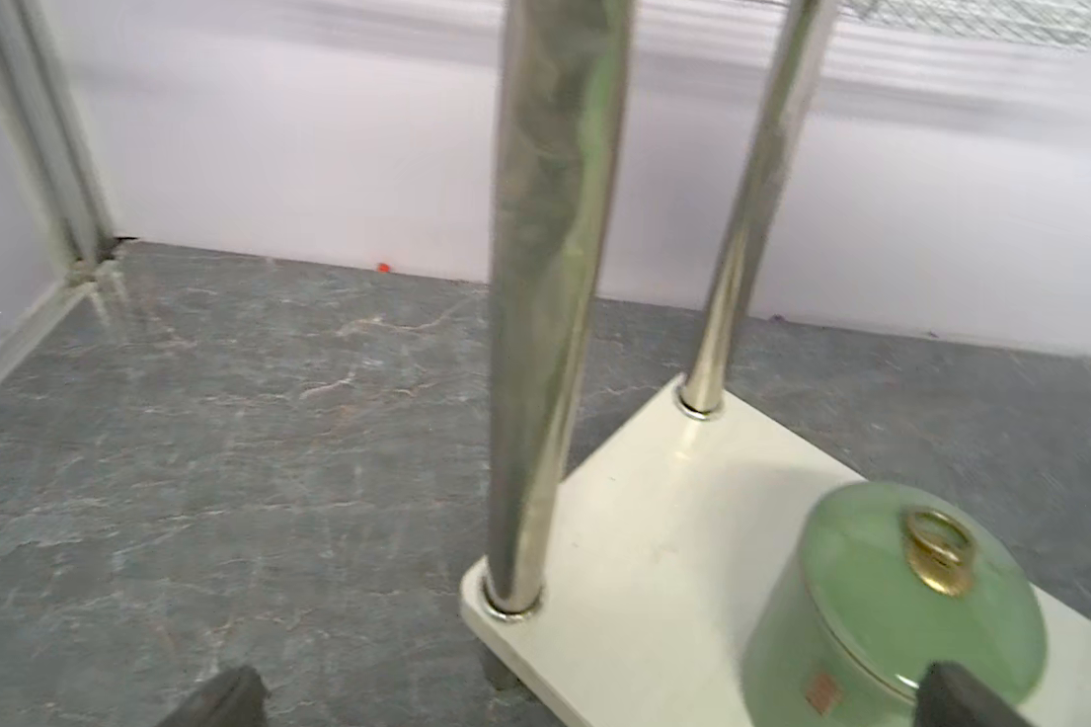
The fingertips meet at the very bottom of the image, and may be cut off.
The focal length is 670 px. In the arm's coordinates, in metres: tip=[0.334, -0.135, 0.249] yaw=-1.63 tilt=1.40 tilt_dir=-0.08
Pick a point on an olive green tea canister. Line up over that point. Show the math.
Olive green tea canister: pixel (893, 644)
Spot straight below the gripper: below the image
Error right in the image ≈ 0.109 m
Error up in the image ≈ 0.062 m
Image right, in the arm's axes = (cos(yaw), sin(yaw)) = (cos(-1.63), sin(-1.63)) = (-0.059, -0.998)
Image up, in the arm's axes = (-sin(yaw), cos(yaw)) = (0.998, -0.059)
Move = error right × image right + error up × image up = 0.109 × (-0.059, -0.998) + 0.062 × (0.998, -0.059) = (0.055, -0.112) m
Target = tip + move = (0.334, -0.135) + (0.055, -0.112) = (0.389, -0.247) m
Distance to move = √(0.055² + (-0.112)²) = 0.125 m
Lined up to begin with (within 0.02 m)? 0.125 ≥ 0.02, so no
